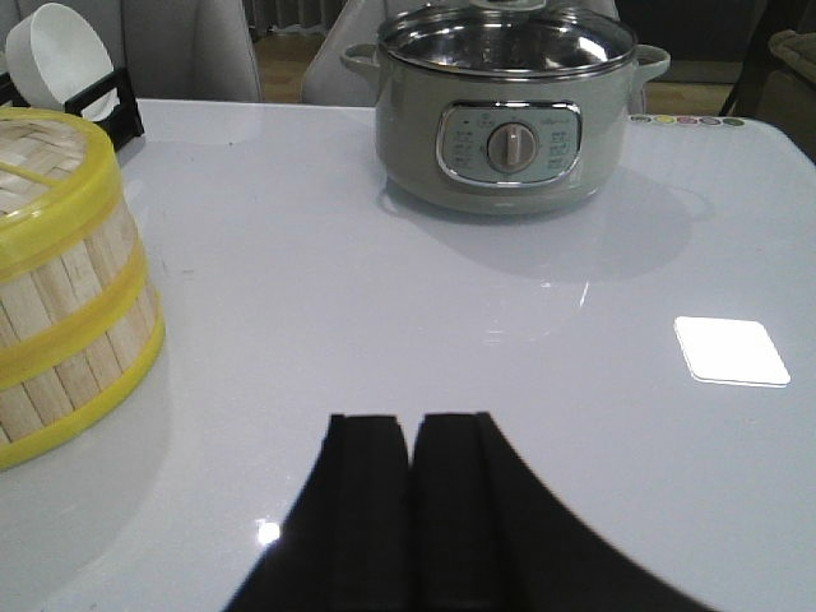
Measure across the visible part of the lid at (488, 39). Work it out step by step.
Physical size ≈ 23.0 cm
Opposite edges: (379, 35), (633, 46)
Apparent size = √((633 - 379)² + (46 - 35)²) = 254 px
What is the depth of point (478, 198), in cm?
55.4
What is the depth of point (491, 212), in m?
0.57
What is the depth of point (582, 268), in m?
0.53
